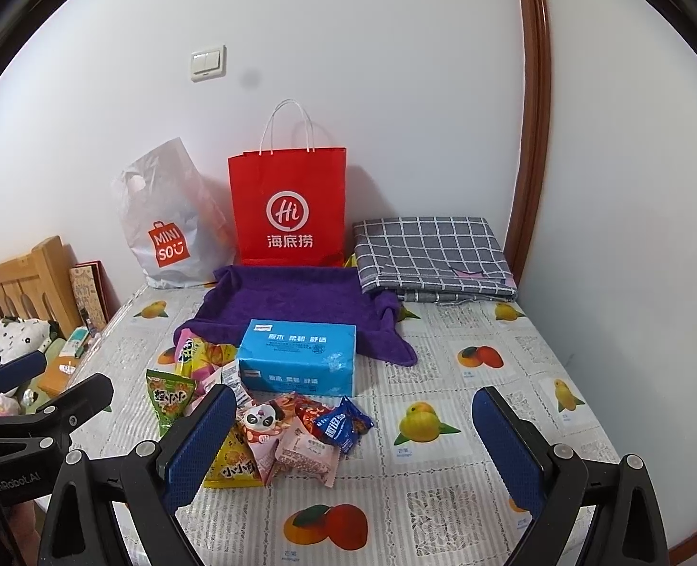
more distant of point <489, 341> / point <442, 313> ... point <442, 313>
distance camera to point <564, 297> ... 55.7 cm
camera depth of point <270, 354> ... 35.2 cm
